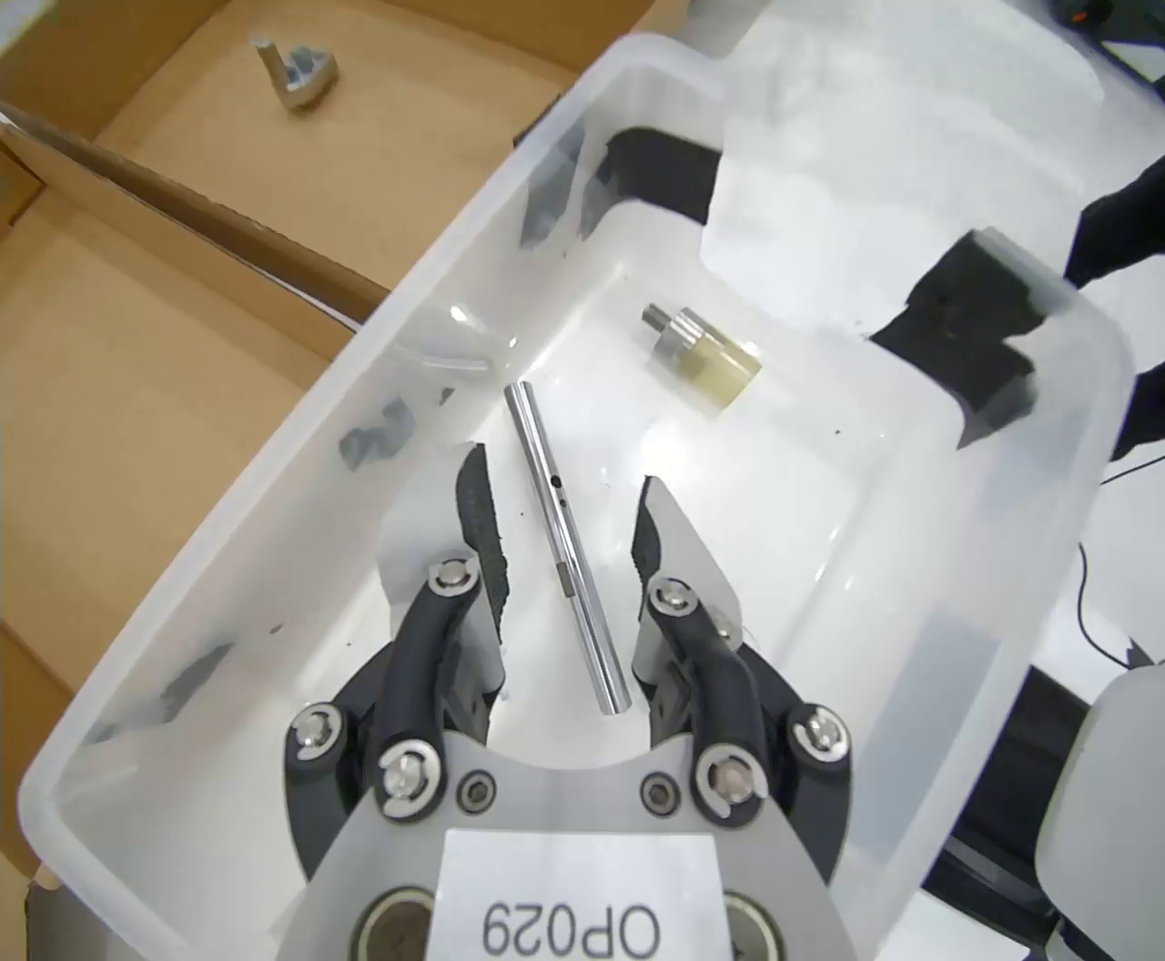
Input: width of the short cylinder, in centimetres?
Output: 2.7 centimeters, roughly.
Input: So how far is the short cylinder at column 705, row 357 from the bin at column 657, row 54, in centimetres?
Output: 11.2 centimeters or so.
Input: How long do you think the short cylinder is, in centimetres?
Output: That's around 6.0 centimeters.
